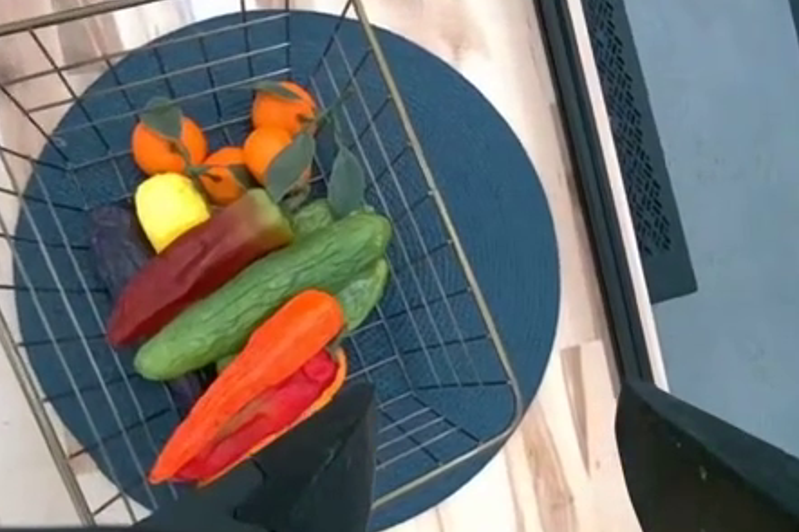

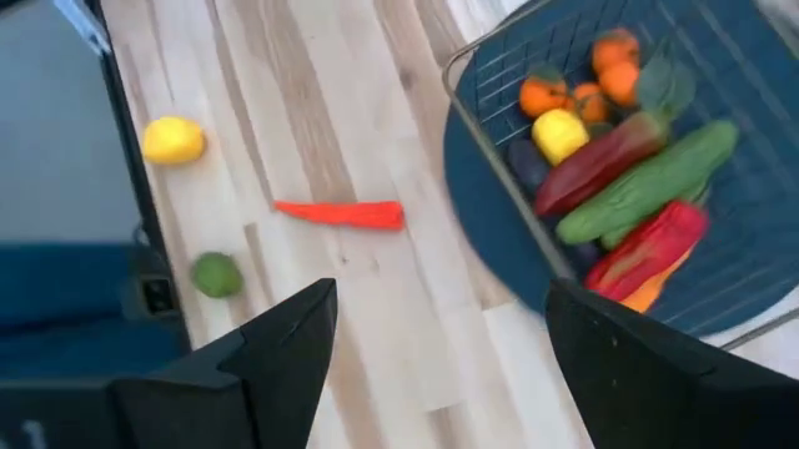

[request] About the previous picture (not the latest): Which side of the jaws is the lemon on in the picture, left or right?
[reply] left
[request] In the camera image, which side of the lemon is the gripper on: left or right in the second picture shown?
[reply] left
